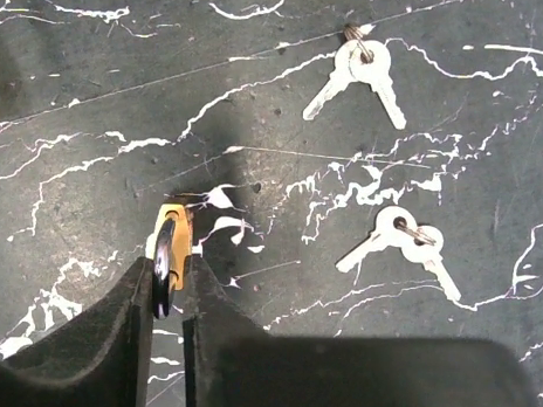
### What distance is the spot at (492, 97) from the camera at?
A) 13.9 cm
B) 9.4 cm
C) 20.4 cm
C

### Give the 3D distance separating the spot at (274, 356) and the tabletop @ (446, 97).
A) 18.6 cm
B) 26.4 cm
A

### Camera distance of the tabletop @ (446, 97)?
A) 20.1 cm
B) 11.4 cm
A

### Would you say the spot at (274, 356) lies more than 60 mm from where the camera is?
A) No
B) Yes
A

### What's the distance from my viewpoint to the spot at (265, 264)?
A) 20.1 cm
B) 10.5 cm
A

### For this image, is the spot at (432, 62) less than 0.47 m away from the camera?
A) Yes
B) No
A

